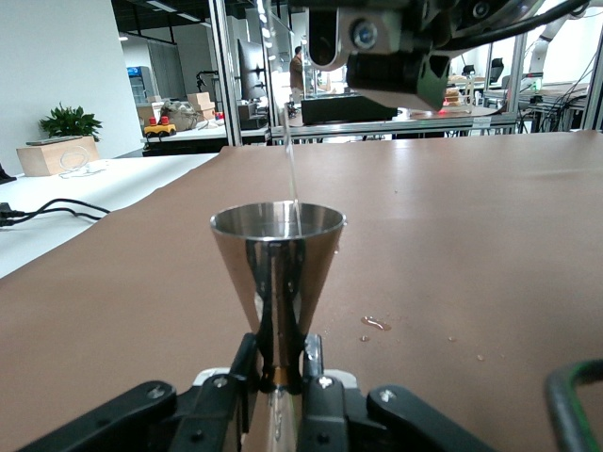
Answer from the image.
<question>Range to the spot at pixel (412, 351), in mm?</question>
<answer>288 millimeters</answer>
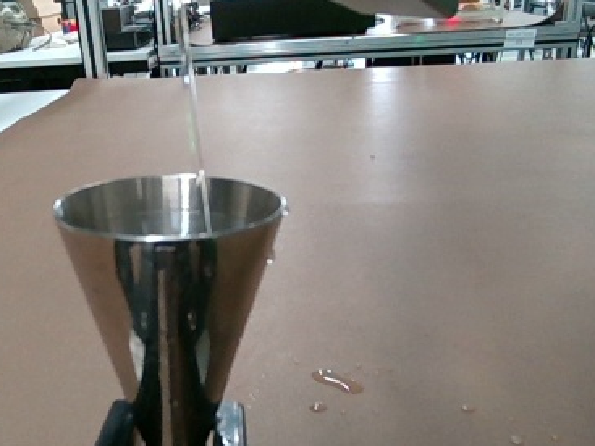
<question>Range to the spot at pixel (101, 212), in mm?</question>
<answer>134 millimeters</answer>
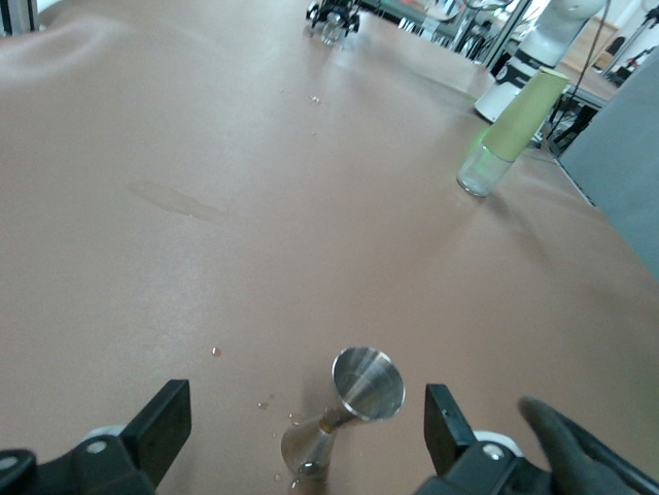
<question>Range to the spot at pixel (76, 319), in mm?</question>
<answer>319 millimeters</answer>
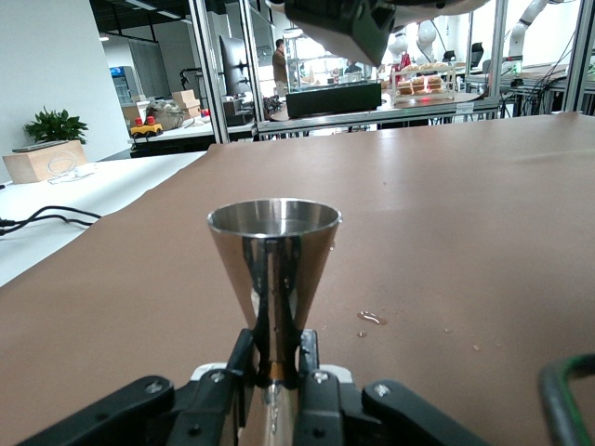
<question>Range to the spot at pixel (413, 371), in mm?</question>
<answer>263 millimeters</answer>
